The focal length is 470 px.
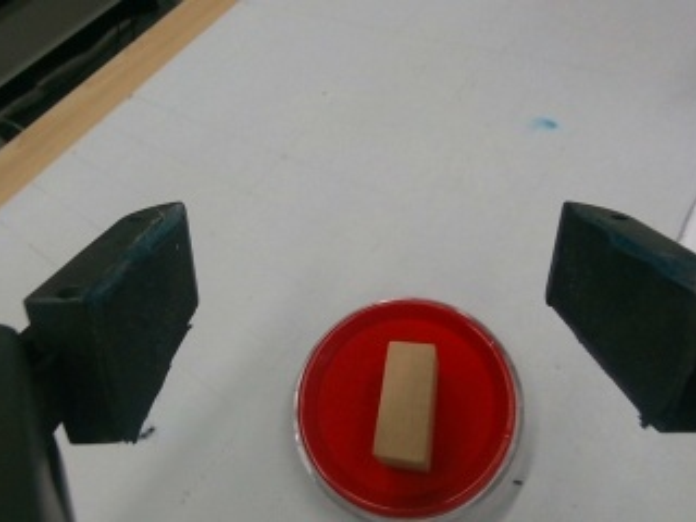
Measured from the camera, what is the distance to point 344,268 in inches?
8.49

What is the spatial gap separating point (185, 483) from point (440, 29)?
287 mm

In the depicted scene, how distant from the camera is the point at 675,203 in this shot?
0.197 metres

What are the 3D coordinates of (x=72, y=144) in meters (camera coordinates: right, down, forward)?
(-0.192, -0.081, 0.328)

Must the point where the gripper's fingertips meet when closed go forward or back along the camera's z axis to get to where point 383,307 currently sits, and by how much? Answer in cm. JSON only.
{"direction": "forward", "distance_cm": 7.6}

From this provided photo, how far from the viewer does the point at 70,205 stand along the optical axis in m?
0.284

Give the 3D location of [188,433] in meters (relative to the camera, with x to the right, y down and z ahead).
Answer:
(-0.064, 0.070, 0.189)

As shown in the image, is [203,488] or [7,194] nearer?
[203,488]

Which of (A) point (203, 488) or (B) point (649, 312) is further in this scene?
(A) point (203, 488)

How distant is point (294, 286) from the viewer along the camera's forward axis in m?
0.217

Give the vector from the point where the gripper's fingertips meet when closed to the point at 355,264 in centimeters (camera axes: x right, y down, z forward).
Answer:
(-0.1, 0.6, 10.8)

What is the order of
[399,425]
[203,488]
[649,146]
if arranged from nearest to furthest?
[399,425] → [203,488] → [649,146]

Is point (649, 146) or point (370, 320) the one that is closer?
point (370, 320)

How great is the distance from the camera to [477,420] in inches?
6.11

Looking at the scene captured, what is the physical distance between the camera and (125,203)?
10.78 inches

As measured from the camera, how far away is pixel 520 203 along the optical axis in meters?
0.214

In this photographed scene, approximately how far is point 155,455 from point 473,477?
0.403 feet

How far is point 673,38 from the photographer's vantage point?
0.819ft

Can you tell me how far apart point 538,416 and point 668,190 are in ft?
0.382

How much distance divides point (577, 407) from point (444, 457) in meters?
0.052

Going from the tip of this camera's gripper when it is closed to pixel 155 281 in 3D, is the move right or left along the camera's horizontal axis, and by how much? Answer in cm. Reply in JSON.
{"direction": "left", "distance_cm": 4.0}

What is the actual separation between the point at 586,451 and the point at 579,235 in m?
0.096

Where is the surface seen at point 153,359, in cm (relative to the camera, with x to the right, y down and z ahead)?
(-3.5, 1.8, 8.5)

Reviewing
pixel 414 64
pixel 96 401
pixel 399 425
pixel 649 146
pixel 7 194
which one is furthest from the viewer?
pixel 7 194

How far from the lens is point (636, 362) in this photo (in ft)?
0.268

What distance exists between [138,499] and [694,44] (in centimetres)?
33.7

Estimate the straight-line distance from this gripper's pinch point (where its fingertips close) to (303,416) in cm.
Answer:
8.6
